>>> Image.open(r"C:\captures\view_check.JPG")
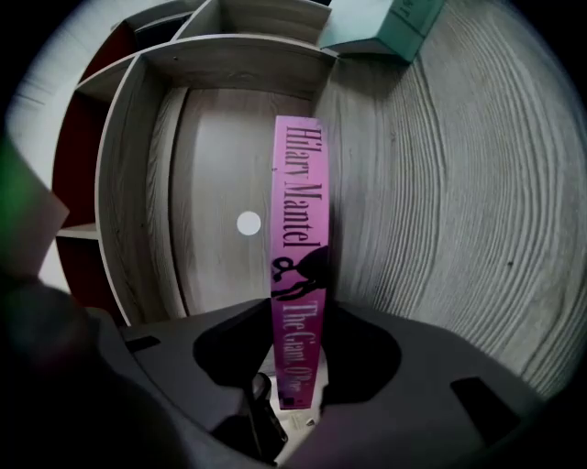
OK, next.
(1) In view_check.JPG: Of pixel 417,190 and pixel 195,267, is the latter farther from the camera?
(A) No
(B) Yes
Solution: B
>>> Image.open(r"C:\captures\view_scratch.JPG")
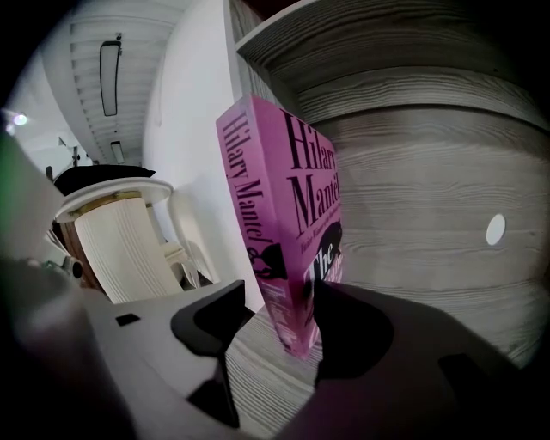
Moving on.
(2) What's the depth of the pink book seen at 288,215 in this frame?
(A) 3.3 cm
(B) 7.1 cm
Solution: B
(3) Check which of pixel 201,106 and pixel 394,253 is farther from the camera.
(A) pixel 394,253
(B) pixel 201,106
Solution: B
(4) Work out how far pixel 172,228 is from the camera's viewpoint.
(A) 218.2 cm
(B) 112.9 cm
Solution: B
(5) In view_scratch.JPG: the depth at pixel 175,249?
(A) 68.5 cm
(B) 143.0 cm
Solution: A
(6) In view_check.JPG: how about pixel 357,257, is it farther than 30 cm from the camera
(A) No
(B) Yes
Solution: A
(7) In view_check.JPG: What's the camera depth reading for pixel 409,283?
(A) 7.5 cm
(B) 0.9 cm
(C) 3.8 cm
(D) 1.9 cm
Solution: A
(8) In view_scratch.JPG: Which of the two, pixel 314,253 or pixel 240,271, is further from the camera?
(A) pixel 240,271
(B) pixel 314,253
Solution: A
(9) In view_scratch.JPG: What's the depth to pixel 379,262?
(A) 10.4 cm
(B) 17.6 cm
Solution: B
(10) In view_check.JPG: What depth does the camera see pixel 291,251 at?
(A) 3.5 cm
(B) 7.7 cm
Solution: B
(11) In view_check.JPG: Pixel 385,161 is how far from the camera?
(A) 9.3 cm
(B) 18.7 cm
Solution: A
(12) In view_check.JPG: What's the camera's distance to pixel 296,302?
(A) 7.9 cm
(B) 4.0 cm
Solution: A
